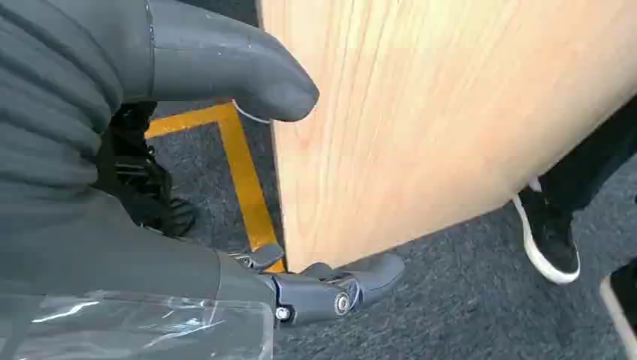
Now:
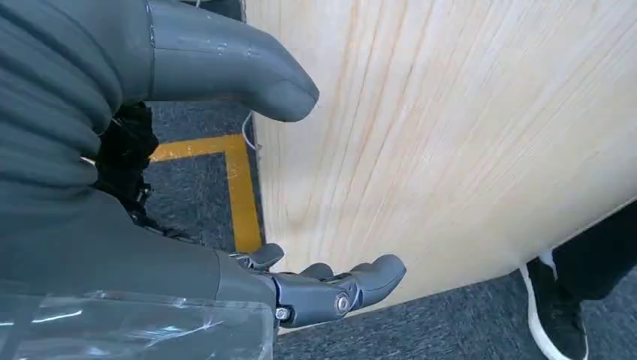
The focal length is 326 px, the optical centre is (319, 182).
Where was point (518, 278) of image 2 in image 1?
[512, 208]
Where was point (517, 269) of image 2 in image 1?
[510, 200]
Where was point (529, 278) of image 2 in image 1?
[521, 207]
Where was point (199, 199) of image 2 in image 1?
[199, 168]
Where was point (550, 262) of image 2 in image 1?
[539, 189]
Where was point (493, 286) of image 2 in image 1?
[489, 218]
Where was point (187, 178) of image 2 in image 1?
[184, 150]
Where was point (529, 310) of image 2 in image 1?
[525, 235]
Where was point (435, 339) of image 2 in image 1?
[439, 271]
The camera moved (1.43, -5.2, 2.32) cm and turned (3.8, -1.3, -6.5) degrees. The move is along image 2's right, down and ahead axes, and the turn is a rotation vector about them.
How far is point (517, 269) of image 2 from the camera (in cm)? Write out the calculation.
Same point in image 1: (510, 200)
Lens distortion: small
With the camera's turn undone = (510, 200) rotated by (-3.8, 1.3, 6.5) degrees = (517, 245)
Disparity in y = 245 - 269 = -24 px
Pixels from centre = 245 - 182 = 63 px
Depth = (focal length * move down - pixels from centre * move ahead) / disparity = (326 * (-5.2) - 63 * 2.32) / (-24) = (-1695.2 - 146.16) / (-24) = -1841.36 / (-24) = 76.7 cm
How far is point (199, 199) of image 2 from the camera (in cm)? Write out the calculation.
Same point in image 1: (199, 168)
Lens distortion: small
With the camera's turn undone = (199, 168) rotated by (-3.8, 1.3, 6.5) degrees = (209, 177)
Disparity in y = 177 - 199 = -22 px
Pixels from centre = 177 - 182 = -5 px
Depth = (focal length * move down - pixels from centre * move ahead) / disparity = (326 * (-5.2) - (-5) * 2.32) / (-22) = (-1695.2 - (-11.6)) / (-22) = -1683.6 / (-22) = 76.5 cm
